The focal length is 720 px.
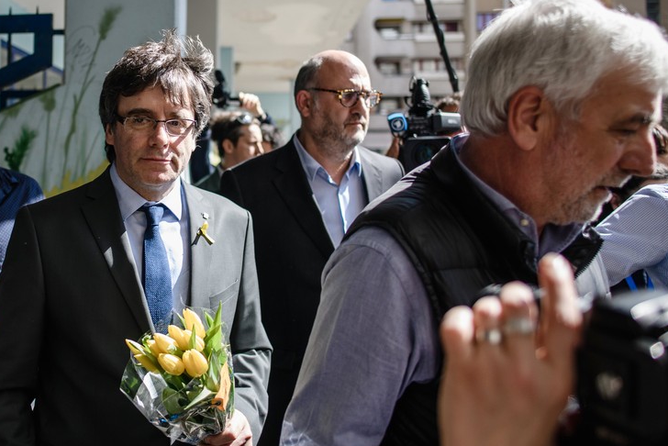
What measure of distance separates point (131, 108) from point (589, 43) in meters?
1.62

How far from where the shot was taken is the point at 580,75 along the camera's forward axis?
1440 mm

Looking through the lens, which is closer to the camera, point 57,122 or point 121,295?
point 121,295

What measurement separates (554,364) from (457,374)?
113 millimetres

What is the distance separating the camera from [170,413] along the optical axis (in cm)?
196

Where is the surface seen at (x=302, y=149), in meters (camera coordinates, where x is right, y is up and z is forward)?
(-0.17, 0.40, 3.94)

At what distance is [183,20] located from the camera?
525 cm

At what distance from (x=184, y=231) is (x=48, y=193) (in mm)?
3065

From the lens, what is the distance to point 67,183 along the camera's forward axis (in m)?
5.14

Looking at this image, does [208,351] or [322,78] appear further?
[322,78]

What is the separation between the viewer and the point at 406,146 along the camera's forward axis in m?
3.56

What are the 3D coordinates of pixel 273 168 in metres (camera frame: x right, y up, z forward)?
(-0.32, 0.29, 3.80)

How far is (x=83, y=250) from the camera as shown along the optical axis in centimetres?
226

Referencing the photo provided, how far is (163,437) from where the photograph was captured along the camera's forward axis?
224cm

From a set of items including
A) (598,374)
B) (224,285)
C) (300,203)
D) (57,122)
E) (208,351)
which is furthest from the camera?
(57,122)

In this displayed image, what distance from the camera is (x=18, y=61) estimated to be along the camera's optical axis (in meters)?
5.73

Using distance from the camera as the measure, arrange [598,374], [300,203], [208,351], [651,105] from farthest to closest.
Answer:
[300,203] > [208,351] > [651,105] > [598,374]

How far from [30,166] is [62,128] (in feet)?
1.28

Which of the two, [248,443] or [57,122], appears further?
[57,122]

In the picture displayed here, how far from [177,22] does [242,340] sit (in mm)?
3185

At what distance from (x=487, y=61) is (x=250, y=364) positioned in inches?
55.9

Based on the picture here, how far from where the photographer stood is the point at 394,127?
154 inches

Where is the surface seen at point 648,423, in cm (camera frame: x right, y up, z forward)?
(31, -20, 72)
